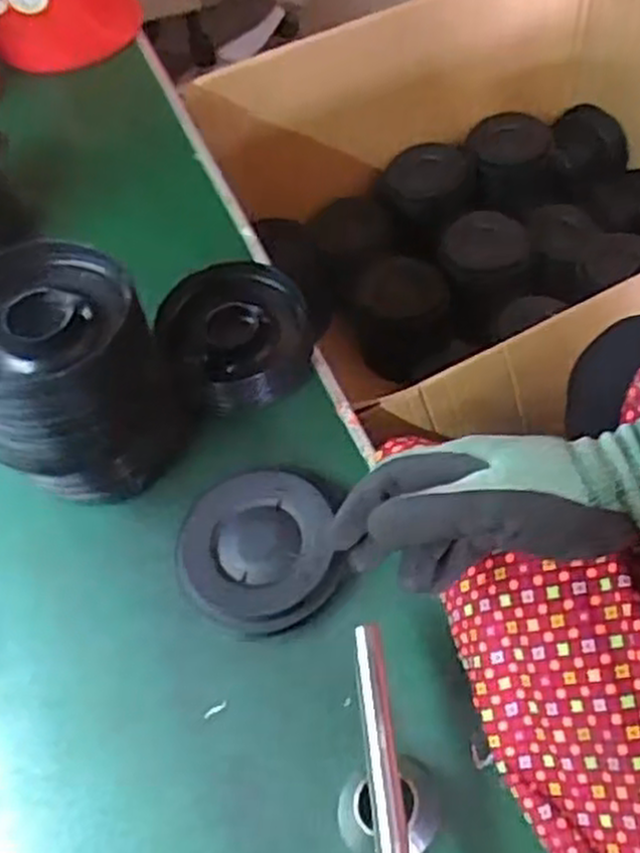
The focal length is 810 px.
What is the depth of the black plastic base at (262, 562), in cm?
57.7
